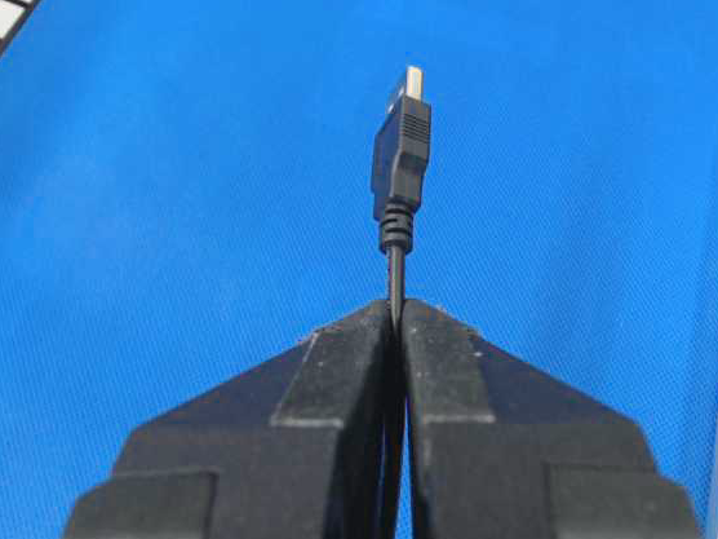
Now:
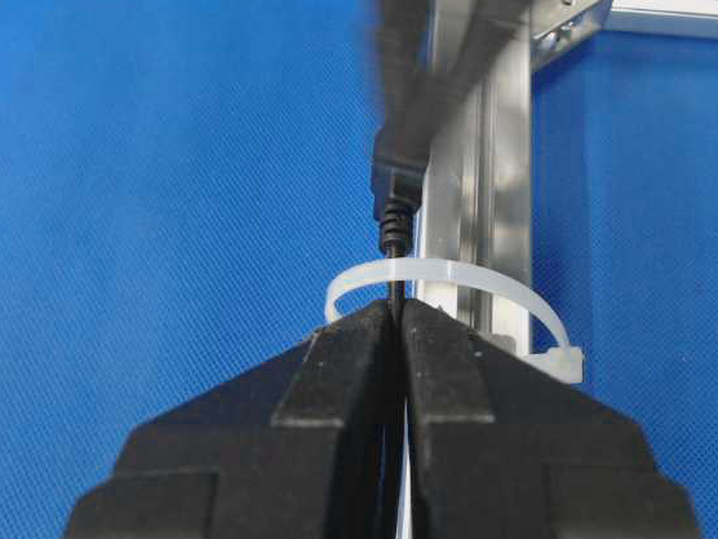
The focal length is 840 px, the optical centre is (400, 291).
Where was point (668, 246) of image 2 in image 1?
out of view
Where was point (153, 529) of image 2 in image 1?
on the gripper
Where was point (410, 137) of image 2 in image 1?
moved
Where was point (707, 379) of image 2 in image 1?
out of view
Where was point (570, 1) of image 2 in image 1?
out of view
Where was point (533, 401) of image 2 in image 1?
on the gripper
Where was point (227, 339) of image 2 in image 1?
hidden
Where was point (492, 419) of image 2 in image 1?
on the gripper
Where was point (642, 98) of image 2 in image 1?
out of view
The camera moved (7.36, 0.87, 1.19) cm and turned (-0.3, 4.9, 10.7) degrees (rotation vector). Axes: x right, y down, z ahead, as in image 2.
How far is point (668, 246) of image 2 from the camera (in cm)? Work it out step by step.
Match in image 1: out of view, so can't triangulate
Depth ≈ 24.9 cm
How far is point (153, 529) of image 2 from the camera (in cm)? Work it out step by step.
Match in image 1: it moves with the camera, so can't triangulate
Depth ≈ 7.7 cm
